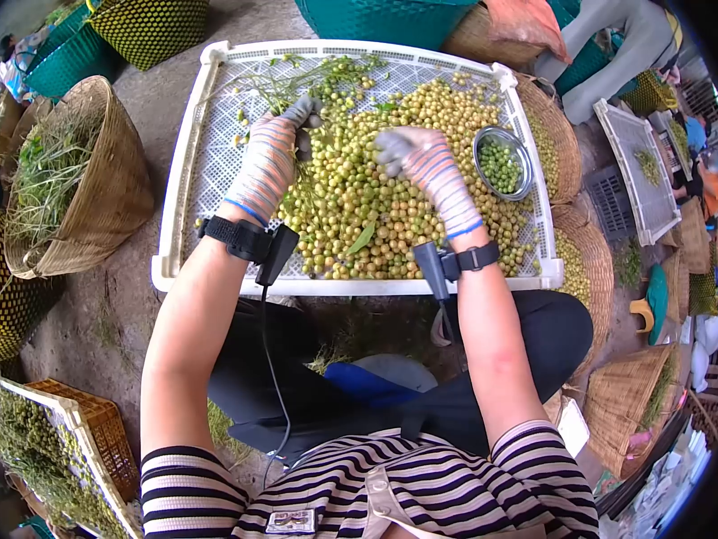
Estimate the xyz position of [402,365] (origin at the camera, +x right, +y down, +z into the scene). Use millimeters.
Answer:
(98, 211, 582)

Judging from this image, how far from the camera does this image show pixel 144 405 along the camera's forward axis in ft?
0.544

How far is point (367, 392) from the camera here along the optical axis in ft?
1.817

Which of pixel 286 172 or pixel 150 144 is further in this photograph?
pixel 150 144

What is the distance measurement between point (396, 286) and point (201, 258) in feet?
1.017

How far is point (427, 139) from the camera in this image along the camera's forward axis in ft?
0.965

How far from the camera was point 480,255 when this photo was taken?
29.9 cm

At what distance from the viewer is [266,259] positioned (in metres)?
0.288

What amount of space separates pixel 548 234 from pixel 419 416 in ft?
1.576

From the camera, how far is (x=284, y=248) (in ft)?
0.978

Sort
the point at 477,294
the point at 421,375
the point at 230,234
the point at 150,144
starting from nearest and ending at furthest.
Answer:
the point at 230,234 → the point at 477,294 → the point at 421,375 → the point at 150,144

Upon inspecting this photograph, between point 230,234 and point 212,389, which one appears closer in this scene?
point 230,234

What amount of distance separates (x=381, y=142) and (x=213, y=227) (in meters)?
0.223

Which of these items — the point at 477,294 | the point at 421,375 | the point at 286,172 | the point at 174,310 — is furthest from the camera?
the point at 421,375

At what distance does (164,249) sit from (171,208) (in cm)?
7.8

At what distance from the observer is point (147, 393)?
0.568ft

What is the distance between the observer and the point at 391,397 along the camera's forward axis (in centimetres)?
55.9

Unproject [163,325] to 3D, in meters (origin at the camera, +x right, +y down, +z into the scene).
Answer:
(-0.176, 0.053, 0.202)

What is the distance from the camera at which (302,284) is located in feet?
1.424

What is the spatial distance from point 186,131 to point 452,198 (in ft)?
1.707

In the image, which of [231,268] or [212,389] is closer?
[231,268]

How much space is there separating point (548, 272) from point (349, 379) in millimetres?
509

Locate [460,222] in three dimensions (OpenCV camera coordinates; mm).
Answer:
(117, -52, 299)
